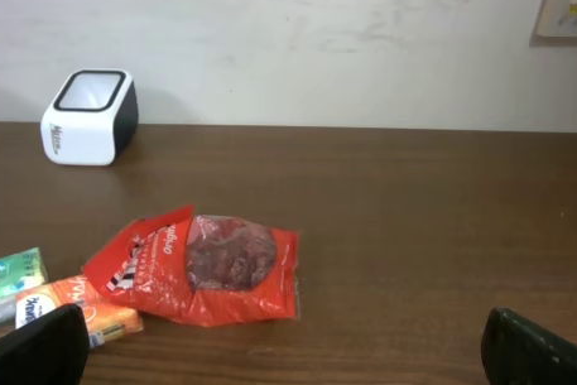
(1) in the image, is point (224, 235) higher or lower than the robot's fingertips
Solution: Point (224, 235) is higher in the image.
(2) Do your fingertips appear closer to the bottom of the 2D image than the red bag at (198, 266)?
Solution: Yes.
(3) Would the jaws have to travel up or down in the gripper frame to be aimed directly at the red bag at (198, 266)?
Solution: The gripper should go down.
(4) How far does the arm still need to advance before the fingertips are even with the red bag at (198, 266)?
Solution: About 18.1cm, forward only.
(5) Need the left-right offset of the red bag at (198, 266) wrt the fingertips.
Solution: 6.5cm left or so.
